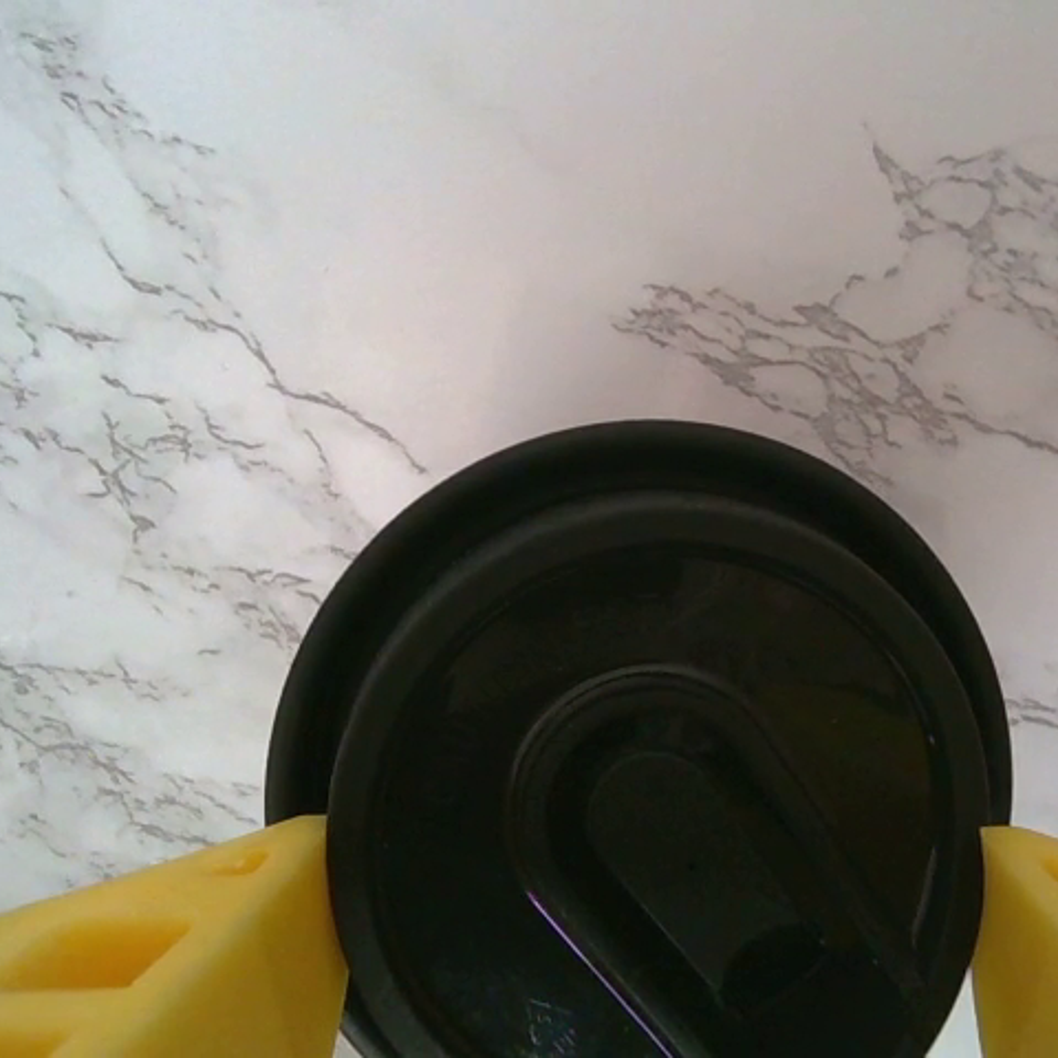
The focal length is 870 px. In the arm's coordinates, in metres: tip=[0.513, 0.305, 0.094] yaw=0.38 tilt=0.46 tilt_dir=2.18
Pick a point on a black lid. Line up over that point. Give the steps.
Black lid: at (653, 662)
Spot straight below the gripper: (657, 871)
Offset right in the image ≈ 0.001 m
Offset up in the image ≈ 0.023 m
Image right, in the arm's axes = (cos(yaw), sin(yaw)) = (cos(0.38), sin(0.38)) = (0.929, 0.371)
Image up, in the arm's axes = (-sin(yaw), cos(yaw)) = (-0.371, 0.929)
Move = offset right × image right + offset up × image up = 0.001 × (0.929, 0.371) + 0.023 × (-0.371, 0.929) = (-0.008, 0.022) m
Goal = tip + move = (0.513, 0.305) + (-0.008, 0.022) = (0.505, 0.327) m
Distance to move = √((-0.008)² + 0.022²) = 0.023 m
Lined up already (within 0.02 m)? 0.023 ≥ 0.02, so no
